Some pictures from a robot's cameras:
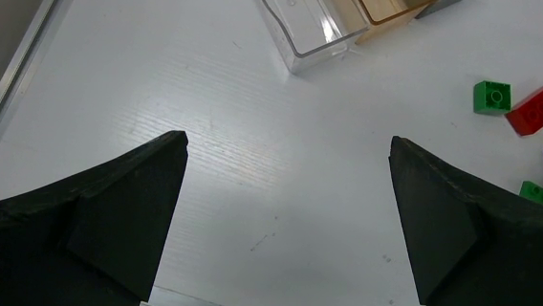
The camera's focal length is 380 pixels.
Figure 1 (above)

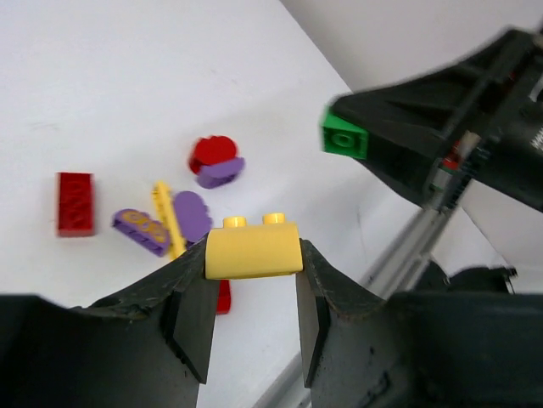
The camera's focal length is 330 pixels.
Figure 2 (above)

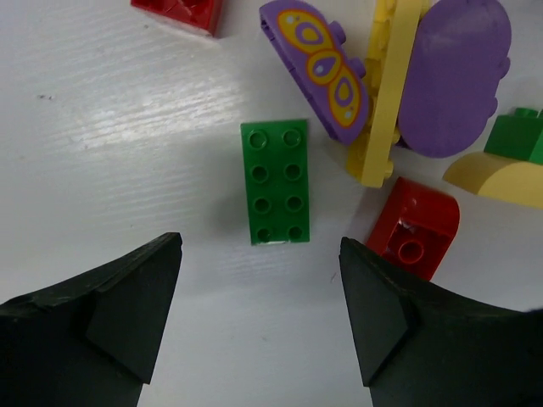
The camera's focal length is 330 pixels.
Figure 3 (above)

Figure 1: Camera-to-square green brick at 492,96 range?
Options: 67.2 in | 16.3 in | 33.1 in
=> 16.3 in
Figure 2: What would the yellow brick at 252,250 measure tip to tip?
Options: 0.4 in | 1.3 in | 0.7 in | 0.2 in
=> 1.3 in
